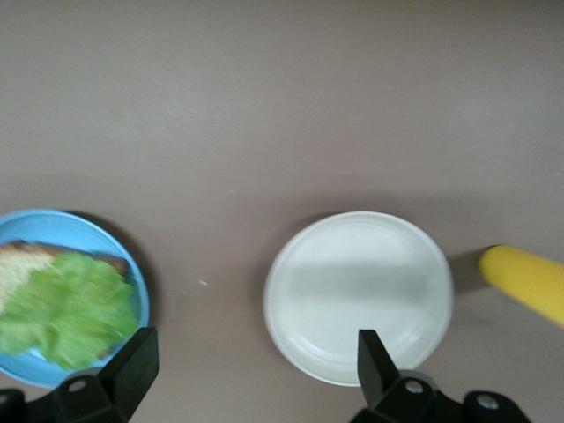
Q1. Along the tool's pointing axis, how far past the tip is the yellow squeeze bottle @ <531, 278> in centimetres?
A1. 14.4

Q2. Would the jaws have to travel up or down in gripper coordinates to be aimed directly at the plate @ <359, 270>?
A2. down

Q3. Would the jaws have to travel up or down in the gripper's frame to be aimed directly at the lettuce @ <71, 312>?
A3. down

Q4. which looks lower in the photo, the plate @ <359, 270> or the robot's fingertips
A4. the robot's fingertips

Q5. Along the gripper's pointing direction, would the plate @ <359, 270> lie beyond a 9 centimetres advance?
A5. yes

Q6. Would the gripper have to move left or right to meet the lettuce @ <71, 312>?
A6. left

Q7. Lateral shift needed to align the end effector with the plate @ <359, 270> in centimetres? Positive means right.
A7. 9.5

